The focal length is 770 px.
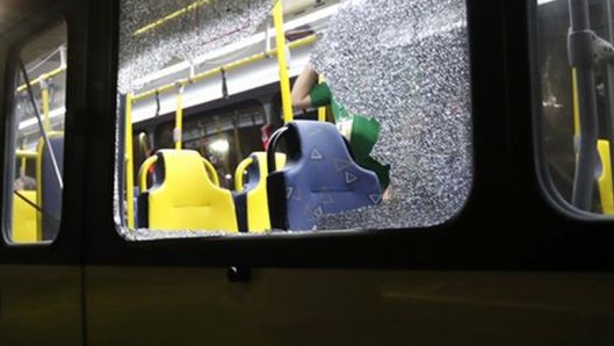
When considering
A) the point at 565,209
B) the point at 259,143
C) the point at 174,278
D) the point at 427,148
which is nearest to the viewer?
the point at 565,209

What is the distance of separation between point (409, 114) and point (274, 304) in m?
0.55

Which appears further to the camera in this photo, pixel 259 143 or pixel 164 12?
pixel 259 143

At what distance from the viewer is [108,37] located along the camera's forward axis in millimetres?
2465

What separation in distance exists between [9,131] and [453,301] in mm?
2359

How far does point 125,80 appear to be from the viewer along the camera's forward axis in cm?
250

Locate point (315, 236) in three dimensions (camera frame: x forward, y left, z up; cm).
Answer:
(173, -2, -14)

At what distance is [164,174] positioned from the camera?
3.60 metres

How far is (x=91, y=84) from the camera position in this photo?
2526 millimetres

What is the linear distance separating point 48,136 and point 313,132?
1155 millimetres

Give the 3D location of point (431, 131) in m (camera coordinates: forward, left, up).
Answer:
(1.62, -0.26, 0.09)

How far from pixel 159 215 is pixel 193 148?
2069 millimetres

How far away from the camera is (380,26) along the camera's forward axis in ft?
5.99

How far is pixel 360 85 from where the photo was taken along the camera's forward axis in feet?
6.05

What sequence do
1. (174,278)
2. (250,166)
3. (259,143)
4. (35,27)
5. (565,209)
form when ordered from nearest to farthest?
(565,209)
(174,278)
(35,27)
(250,166)
(259,143)

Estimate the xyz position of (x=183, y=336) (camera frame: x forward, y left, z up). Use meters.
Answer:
(2.10, 0.34, -0.45)

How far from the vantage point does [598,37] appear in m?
1.44

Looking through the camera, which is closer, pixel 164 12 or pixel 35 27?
pixel 164 12

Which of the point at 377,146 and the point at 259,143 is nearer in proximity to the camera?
the point at 377,146

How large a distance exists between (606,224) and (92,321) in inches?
69.2

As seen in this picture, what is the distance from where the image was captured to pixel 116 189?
2422mm

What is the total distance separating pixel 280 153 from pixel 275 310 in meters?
2.17

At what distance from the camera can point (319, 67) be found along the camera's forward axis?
202cm
